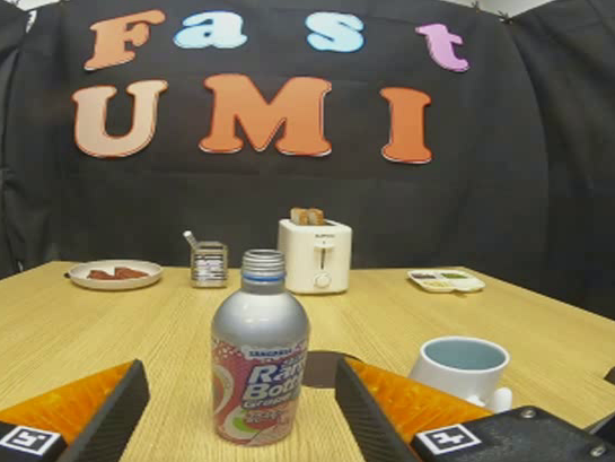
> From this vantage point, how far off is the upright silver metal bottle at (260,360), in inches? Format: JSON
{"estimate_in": 8.3}
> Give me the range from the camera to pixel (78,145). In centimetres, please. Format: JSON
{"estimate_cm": 85.9}
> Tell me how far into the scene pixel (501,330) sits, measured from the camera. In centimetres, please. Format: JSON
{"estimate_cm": 49.5}
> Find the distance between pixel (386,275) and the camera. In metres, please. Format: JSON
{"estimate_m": 0.915}
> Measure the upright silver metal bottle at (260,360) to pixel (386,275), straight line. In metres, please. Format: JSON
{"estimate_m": 0.741}
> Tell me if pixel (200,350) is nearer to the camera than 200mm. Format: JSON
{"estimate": false}
